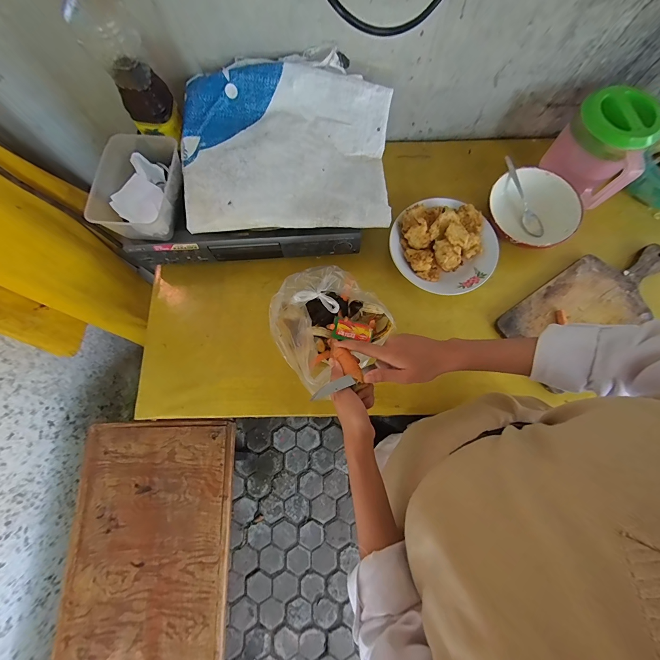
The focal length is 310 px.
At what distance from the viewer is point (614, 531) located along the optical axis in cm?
17.4

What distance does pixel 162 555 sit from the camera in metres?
0.744

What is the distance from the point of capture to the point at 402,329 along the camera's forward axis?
62.9cm

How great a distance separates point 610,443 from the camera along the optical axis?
0.219 metres

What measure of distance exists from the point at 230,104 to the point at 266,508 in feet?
4.210

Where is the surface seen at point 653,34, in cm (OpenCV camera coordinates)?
(53.9, -49.2, 52.2)

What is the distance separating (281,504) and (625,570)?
1.253m

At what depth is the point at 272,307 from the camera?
1.727 feet

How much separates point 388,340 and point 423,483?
0.175 m

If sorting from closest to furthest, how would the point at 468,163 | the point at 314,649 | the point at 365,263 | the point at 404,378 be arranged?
the point at 404,378 < the point at 365,263 < the point at 468,163 < the point at 314,649

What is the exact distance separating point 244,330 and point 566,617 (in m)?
0.556

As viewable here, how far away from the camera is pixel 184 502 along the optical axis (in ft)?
2.526

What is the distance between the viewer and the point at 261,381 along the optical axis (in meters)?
0.584

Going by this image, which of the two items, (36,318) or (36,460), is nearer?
(36,318)

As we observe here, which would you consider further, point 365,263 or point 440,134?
point 440,134

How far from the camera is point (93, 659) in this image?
685 millimetres

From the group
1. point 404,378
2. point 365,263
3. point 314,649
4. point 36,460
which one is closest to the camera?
point 404,378

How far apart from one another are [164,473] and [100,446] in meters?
0.177

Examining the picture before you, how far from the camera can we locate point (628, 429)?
0.722 ft

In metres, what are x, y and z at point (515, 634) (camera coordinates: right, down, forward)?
(0.100, 0.164, 0.169)

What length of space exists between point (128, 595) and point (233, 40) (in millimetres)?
1145

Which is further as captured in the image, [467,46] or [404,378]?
[467,46]

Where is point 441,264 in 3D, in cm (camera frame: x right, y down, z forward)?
(21.3, -12.5, 60.0)
